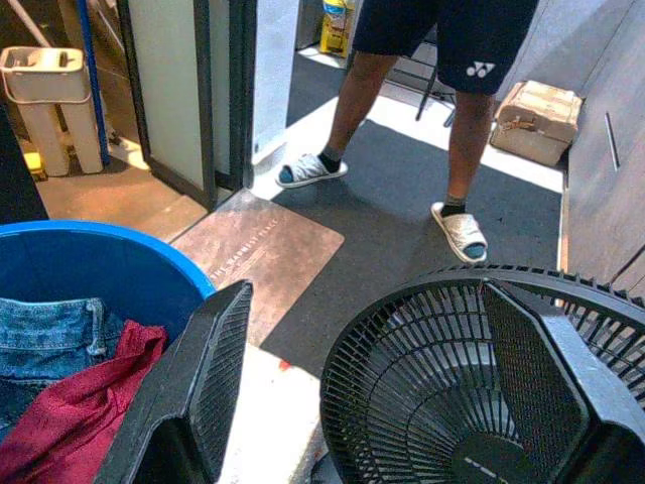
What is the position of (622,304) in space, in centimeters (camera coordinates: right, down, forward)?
(17.7, 3.8, 24.3)

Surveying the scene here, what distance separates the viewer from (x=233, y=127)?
115.2 cm

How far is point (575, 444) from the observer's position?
70 mm

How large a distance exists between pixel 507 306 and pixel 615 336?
200 millimetres

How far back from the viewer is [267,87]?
1183mm

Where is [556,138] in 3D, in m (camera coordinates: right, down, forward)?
(0.961, -0.415, 1.684)

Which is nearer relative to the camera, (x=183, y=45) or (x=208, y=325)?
(x=208, y=325)

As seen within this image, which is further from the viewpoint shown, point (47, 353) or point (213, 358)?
point (47, 353)

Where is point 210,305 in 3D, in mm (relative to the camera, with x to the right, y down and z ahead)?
(-26, 15, 96)

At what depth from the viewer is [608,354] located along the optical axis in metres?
0.258

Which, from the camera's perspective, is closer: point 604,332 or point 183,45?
point 604,332

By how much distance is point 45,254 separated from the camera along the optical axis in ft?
1.291

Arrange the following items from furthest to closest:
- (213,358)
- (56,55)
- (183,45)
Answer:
(56,55)
(183,45)
(213,358)

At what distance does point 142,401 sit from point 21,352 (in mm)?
397

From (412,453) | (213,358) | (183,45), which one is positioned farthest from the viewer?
(183,45)

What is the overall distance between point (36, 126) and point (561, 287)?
4.506ft

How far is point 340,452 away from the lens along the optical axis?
1.391ft

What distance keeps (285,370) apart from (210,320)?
0.604 meters

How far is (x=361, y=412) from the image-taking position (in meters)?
0.393

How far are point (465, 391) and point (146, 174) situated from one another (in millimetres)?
1239

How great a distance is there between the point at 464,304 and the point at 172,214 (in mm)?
1035

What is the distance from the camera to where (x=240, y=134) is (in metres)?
1.165

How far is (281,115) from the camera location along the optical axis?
1.324 meters
